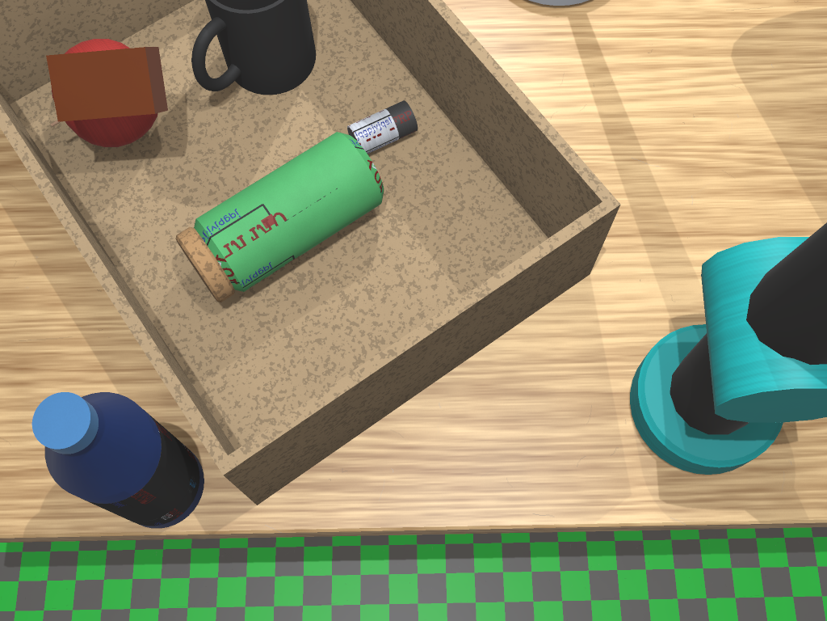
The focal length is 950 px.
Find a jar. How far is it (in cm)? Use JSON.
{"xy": [282, 216], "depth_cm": 67.3}
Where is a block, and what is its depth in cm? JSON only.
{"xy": [107, 83], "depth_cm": 65.6}
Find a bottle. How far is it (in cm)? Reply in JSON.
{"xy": [118, 458], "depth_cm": 52.1}
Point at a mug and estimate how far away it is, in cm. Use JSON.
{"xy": [258, 44], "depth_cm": 71.3}
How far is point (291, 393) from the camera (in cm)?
69.1
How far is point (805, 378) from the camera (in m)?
0.486
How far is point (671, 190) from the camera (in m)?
0.747
